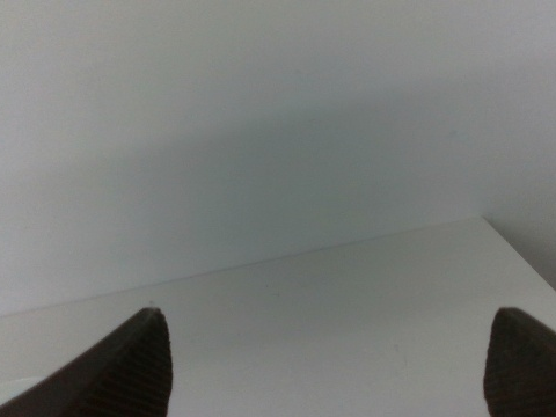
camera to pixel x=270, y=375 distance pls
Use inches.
17.7 inches
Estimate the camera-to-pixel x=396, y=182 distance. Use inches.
24.8 inches
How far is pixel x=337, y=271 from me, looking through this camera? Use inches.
23.3 inches
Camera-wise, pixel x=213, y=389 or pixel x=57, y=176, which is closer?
pixel x=213, y=389
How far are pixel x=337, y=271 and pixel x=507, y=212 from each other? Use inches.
9.1 inches
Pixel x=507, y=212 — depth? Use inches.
25.2 inches
